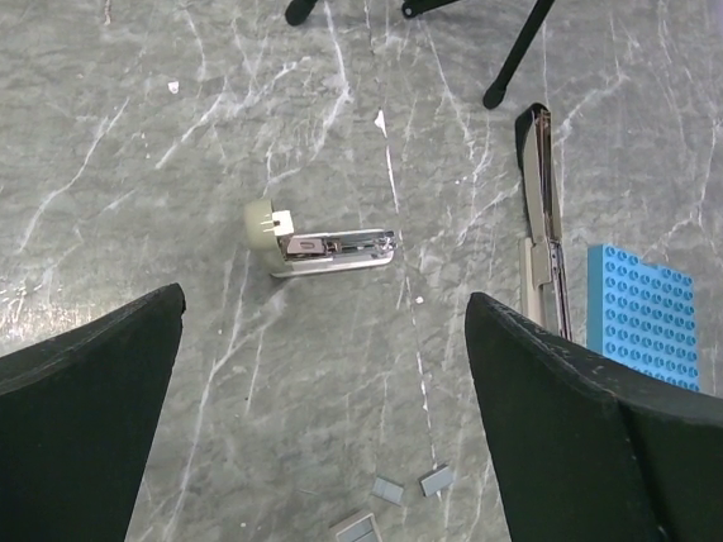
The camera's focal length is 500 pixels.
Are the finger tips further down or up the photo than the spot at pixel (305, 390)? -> up
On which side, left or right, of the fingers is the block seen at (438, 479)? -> right
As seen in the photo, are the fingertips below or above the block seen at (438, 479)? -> above
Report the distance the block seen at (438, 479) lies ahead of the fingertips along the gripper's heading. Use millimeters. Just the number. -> 19
